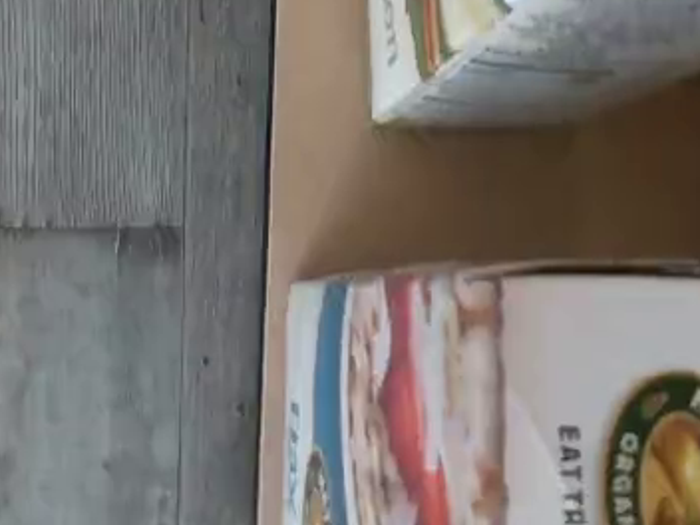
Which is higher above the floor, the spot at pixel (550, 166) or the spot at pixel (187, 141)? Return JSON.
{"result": "spot at pixel (550, 166)"}

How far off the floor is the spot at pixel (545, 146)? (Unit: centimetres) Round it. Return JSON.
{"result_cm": 8}

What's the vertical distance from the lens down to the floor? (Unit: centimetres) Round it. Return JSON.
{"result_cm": 43}

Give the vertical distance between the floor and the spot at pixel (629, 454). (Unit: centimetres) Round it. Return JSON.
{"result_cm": 28}

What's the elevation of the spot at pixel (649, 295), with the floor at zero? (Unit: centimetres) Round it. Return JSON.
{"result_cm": 28}

